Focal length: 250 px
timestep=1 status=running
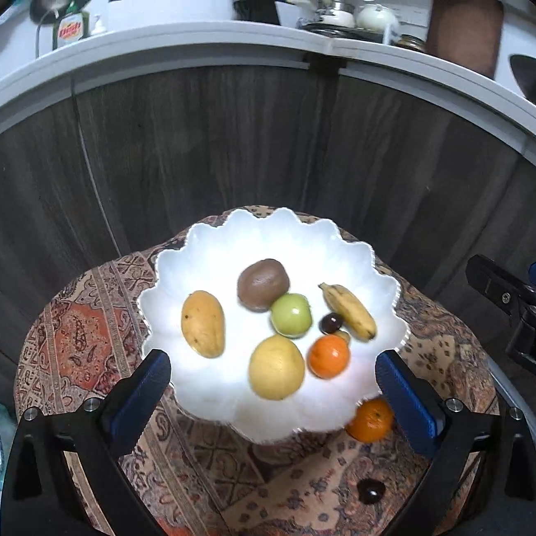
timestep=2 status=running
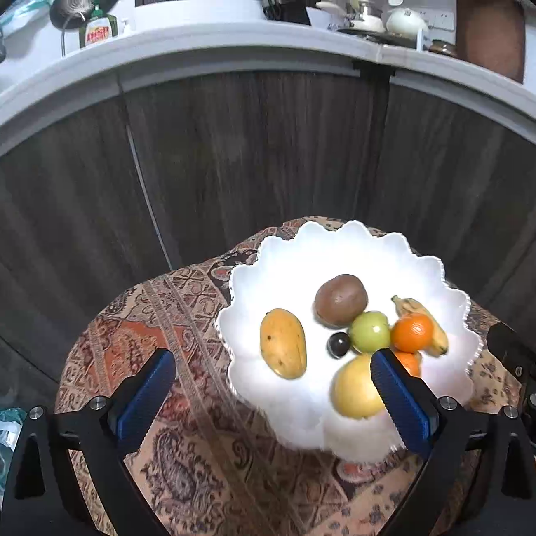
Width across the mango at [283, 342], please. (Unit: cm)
About 4.6 centimetres.
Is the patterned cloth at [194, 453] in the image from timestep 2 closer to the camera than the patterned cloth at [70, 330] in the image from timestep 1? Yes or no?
Yes.
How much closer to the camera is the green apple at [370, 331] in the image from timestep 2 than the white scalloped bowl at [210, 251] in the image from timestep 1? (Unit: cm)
8.1 centimetres.
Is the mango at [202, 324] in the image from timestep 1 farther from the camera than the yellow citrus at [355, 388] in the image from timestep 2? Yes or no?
Yes.
